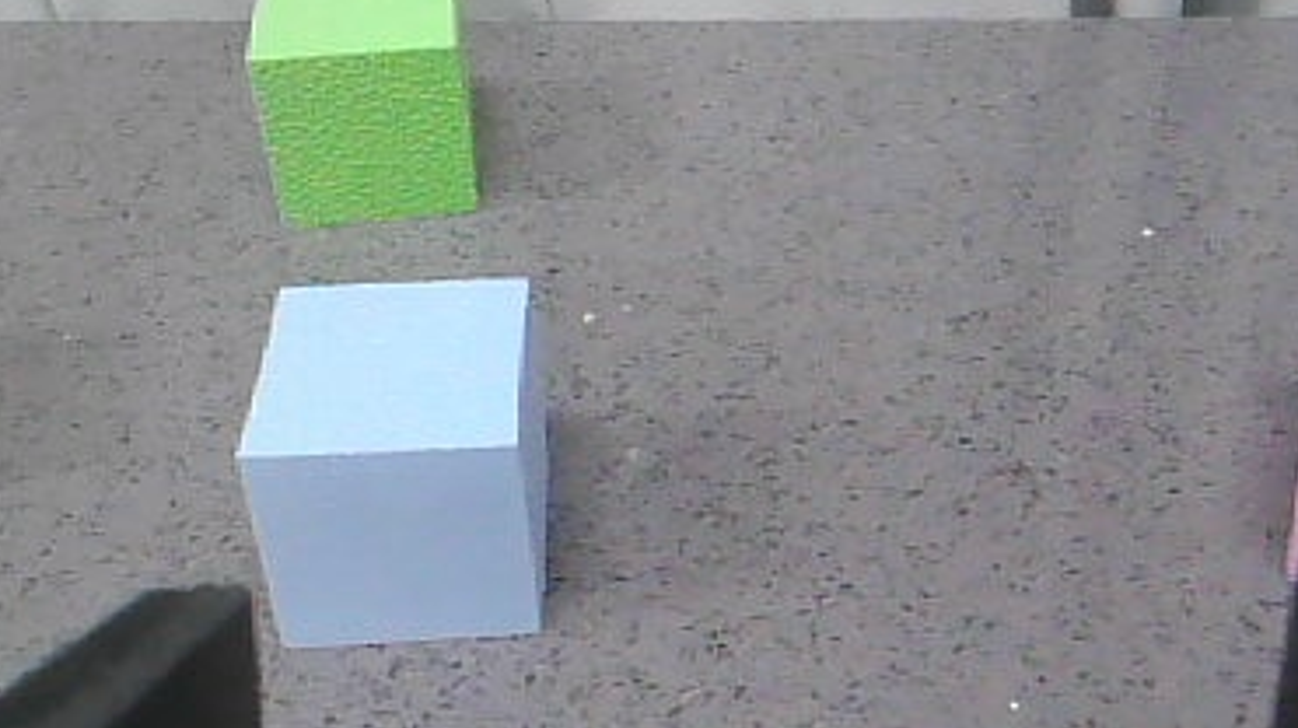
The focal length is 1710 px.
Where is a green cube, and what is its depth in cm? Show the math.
Position in the image: (355, 36)
Edges: (256, 100), (461, 79)
Span in pixels = sqrt((461 - 256)^2 + (100 - 79)^2) = 206 px
Actual span ≈ 6.0 cm
Depth = focal length * actual span / span in pixels = 1710 * 6.0 / 206 = 49.8 cm
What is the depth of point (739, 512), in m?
0.435
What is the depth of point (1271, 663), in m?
0.394
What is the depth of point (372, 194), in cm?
53.5
